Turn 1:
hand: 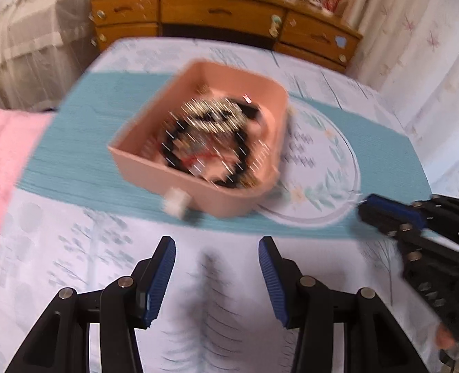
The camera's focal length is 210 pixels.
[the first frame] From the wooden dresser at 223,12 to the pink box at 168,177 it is 81 cm.
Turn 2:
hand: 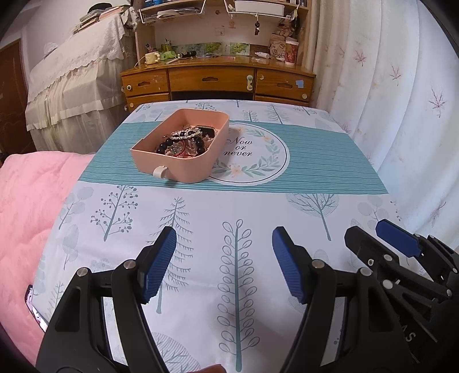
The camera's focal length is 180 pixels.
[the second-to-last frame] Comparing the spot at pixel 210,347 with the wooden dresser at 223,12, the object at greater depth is the wooden dresser at 223,12.
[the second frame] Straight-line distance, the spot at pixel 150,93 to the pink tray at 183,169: 95 cm.
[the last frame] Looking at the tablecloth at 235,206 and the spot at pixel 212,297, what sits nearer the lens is the spot at pixel 212,297.
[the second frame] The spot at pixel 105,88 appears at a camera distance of 85 cm.
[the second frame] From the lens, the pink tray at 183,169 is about 25 cm away.
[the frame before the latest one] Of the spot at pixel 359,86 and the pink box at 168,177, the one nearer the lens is the pink box at 168,177.
